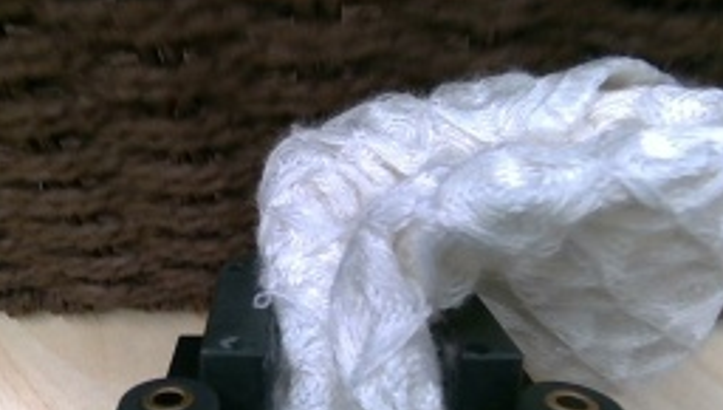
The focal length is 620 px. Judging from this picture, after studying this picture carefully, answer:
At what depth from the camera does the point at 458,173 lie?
7.5 cm

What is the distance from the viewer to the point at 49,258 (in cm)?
13.2

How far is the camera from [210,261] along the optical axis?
0.448ft

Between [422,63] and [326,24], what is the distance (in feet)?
0.053

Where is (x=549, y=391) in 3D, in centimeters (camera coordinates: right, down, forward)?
(2.2, 2.2, 7.4)

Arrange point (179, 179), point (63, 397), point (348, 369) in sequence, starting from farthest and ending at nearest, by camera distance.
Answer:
point (63, 397) > point (179, 179) > point (348, 369)

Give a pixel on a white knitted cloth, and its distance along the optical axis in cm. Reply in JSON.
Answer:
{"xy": [549, 185], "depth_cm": 7.2}

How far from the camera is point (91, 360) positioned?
148 mm

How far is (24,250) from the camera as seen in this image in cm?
12.9

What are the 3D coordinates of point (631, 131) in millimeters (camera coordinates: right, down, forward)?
(30, -8, 76)

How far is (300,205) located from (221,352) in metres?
0.024

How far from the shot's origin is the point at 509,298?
0.090m

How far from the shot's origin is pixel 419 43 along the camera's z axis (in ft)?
0.310

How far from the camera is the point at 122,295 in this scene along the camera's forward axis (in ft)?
0.472

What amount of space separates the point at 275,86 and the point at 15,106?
0.044 metres

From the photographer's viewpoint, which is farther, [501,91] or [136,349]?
[136,349]

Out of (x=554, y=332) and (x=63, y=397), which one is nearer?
(x=554, y=332)

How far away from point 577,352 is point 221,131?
66mm
